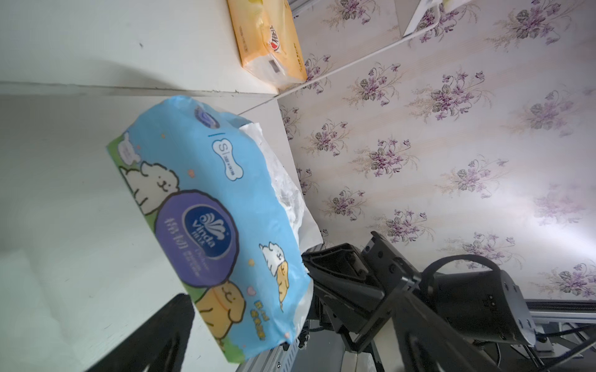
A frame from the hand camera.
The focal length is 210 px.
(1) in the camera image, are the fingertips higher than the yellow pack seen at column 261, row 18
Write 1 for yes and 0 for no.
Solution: 0
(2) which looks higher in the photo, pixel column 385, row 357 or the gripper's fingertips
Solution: the gripper's fingertips
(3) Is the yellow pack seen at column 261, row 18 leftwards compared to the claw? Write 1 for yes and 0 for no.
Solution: 1
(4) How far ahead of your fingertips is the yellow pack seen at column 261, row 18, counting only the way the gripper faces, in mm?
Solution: 199 mm
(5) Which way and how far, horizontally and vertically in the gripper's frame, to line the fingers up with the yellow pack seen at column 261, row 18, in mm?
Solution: left 33 mm, up 133 mm
